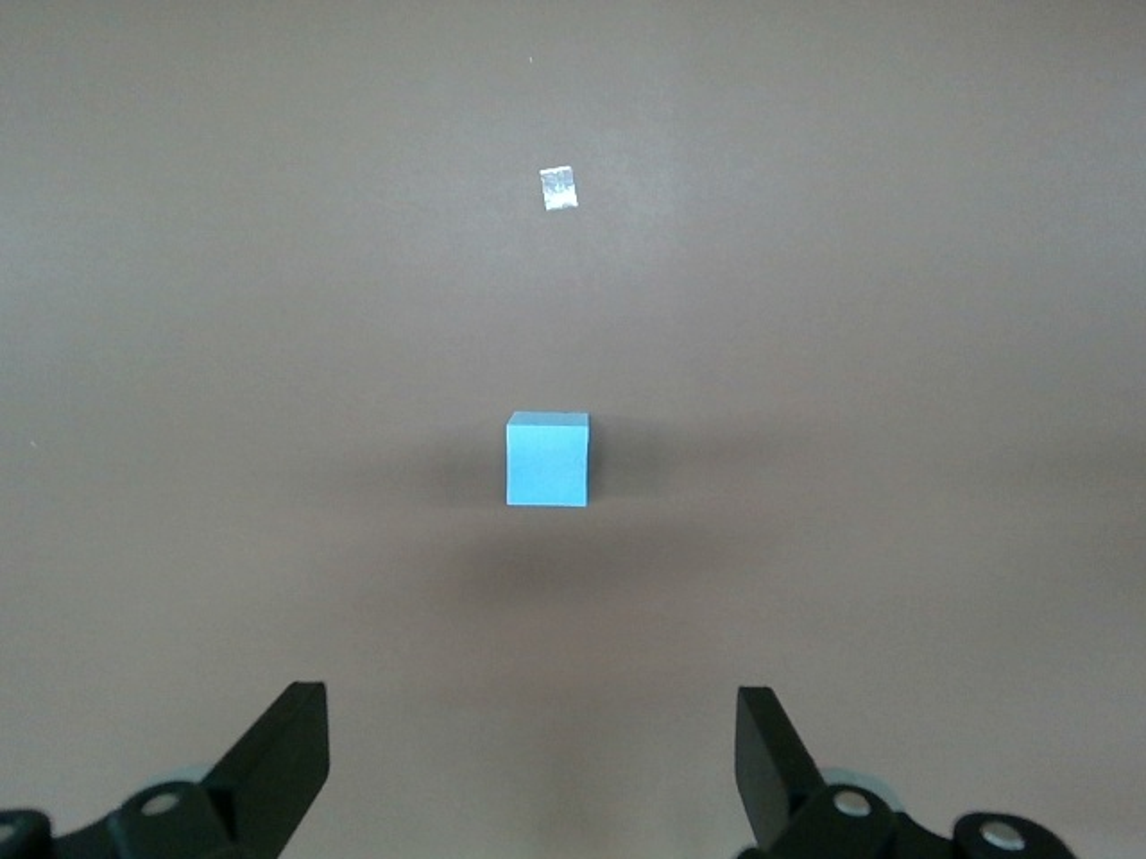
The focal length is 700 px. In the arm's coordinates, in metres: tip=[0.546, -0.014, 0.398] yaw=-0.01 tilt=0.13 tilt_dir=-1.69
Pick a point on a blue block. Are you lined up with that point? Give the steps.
Blue block: at (547, 459)
Where the gripper would land: (572, 405)
Error right in the image ≈ -0.018 m
Error up in the image ≈ -0.029 m
Image right, in the arm's axes = (cos(yaw), sin(yaw)) = (cos(-0.01), sin(-0.01)) = (1.000, -0.010)
Image up, in the arm's axes = (-sin(yaw), cos(yaw)) = (0.010, 1.000)
Move = error right · image right + error up · image up = -0.018 · (1.000, -0.010) + (-0.029) · (0.010, 1.000) = (-0.018, -0.029) m
Goal = tip + move = (0.546, -0.014) + (-0.018, -0.029) = (0.528, -0.043) m
Distance to move = √((-0.018)² + (-0.029)²) = 0.034 m
Lined up (within 0.02 m)? 0.034 ≥ 0.02, so no
